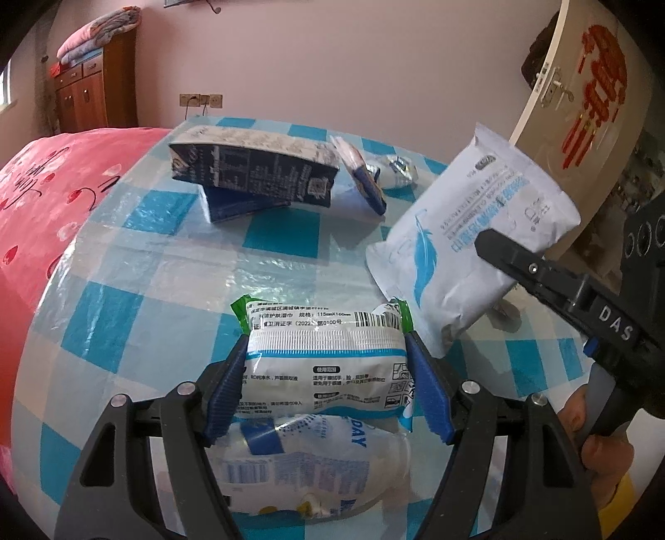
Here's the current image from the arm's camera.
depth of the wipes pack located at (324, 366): 10 centimeters
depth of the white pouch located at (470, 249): 13 centimeters
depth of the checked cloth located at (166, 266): 15 centimeters
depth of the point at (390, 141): 125 centimeters
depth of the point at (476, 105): 95 centimeters
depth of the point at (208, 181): 17 centimeters
